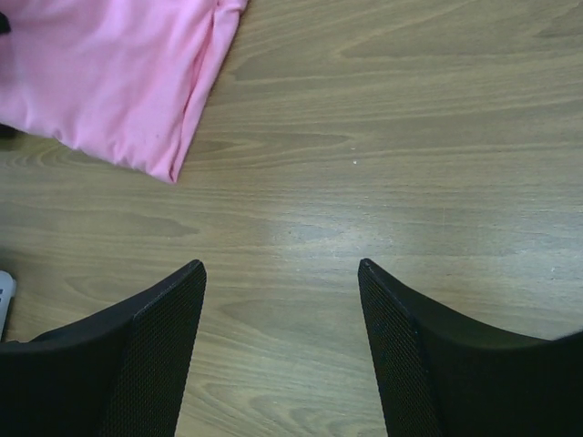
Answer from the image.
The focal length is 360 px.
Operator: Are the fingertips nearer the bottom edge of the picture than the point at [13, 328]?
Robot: No
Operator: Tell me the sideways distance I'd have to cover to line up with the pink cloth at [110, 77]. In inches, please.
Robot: Left 6.5 inches
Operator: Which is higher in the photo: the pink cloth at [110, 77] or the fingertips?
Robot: The pink cloth at [110, 77]
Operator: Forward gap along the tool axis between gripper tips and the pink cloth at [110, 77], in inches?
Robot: 9.3 inches
